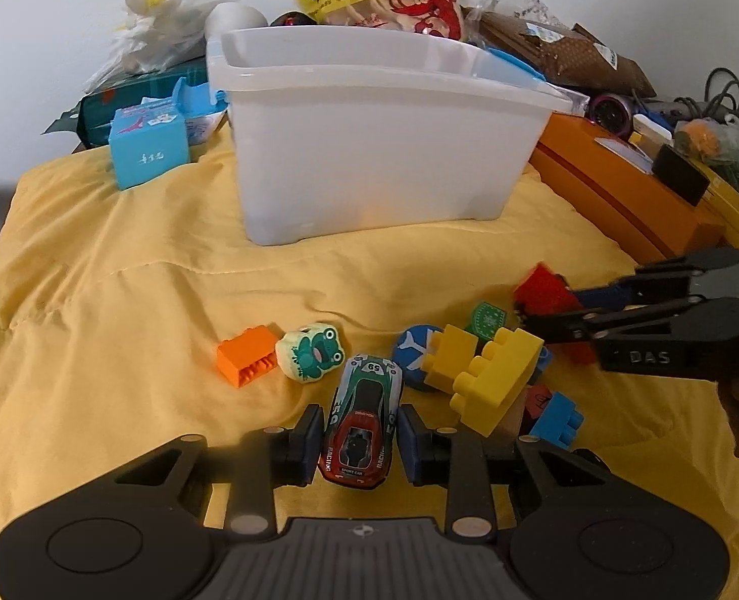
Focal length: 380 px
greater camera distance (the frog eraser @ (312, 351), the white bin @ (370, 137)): white bin
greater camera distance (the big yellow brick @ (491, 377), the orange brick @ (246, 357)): orange brick
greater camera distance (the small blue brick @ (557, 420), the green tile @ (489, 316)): green tile
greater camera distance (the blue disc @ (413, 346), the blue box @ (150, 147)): blue box
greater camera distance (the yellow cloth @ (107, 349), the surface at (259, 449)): yellow cloth @ (107, 349)
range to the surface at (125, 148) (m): 0.280
